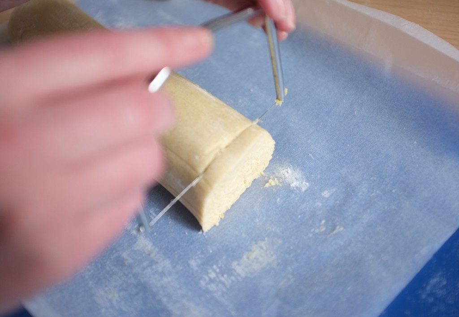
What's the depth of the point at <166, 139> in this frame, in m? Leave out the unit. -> 0.314
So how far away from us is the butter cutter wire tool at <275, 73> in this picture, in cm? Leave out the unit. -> 31.4
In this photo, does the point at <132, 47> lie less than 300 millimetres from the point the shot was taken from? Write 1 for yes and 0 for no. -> 1
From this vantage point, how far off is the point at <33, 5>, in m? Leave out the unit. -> 0.373
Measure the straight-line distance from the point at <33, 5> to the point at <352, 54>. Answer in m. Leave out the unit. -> 0.198
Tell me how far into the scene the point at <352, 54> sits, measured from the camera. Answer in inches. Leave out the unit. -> 15.0
